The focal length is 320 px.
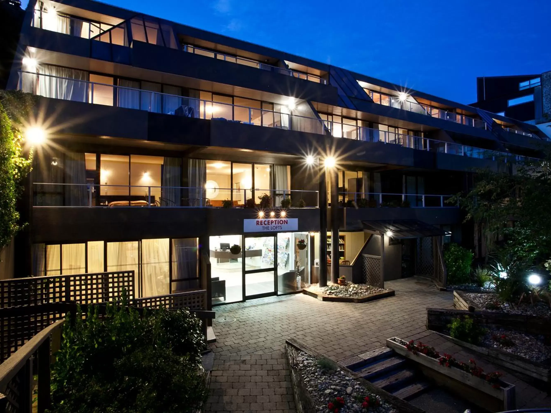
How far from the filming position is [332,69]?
1974cm

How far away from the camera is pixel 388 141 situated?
60.4 ft

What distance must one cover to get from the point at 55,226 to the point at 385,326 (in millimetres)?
10503

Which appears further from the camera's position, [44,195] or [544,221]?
[44,195]

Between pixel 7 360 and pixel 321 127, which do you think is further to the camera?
pixel 321 127

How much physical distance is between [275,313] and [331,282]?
4.05m

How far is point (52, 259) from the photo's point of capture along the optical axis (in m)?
10.1

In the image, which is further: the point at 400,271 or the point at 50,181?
the point at 400,271

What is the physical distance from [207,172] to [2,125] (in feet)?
25.2

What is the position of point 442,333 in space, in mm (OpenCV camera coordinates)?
(4926, 3752, 9601)

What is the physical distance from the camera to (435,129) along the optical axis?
835 inches

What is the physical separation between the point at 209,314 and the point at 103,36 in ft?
37.6

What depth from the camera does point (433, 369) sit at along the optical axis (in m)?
7.49

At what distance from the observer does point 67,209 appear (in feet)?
31.9

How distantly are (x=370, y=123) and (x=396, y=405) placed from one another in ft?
53.9

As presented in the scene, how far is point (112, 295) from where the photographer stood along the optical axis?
827 centimetres

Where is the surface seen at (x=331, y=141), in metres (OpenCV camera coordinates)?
(2.50, -2.94, 14.52)

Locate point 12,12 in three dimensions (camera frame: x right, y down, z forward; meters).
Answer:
(-16.66, -12.30, 19.97)

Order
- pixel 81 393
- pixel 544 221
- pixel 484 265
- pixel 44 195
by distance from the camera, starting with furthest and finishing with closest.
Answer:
pixel 484 265 > pixel 44 195 > pixel 544 221 > pixel 81 393

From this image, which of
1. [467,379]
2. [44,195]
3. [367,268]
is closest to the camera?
[467,379]

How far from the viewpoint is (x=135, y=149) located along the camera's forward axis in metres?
12.0

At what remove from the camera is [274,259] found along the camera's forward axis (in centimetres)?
1345

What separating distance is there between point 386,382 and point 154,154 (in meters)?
10.6
